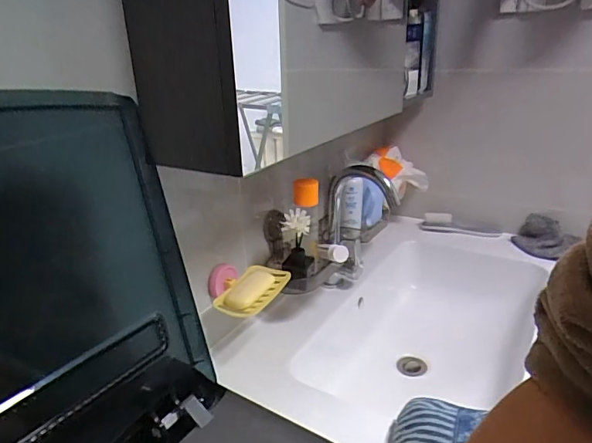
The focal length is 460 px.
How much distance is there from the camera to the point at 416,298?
1051 mm

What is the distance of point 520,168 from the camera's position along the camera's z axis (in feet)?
3.717

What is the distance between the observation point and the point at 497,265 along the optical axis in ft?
3.509

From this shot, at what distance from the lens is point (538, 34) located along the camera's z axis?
877mm

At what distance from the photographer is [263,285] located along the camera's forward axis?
0.704m

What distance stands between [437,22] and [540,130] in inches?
13.06

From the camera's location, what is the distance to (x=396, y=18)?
103.7cm

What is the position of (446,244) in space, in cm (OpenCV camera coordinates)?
(36.8, 5.6, 113.5)

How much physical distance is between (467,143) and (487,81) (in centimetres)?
18.5

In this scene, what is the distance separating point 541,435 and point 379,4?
36.93 inches

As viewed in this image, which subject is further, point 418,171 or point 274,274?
point 418,171

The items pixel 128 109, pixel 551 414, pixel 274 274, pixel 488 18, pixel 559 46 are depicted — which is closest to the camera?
pixel 551 414

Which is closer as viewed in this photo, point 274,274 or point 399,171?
point 274,274

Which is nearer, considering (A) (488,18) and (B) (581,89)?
(B) (581,89)

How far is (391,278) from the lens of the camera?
1045 mm

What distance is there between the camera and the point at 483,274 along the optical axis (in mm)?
1073

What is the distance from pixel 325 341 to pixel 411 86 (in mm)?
556

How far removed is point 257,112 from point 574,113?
1.855m

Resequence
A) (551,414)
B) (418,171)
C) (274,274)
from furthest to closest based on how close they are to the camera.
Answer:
(418,171), (274,274), (551,414)

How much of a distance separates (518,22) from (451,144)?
306 millimetres

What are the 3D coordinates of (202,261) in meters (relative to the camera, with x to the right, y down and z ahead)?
(-0.154, 0.066, 0.767)

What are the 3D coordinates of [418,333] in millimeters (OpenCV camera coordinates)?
(260, 238, 982)

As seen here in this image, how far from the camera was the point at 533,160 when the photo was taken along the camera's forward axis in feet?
3.671
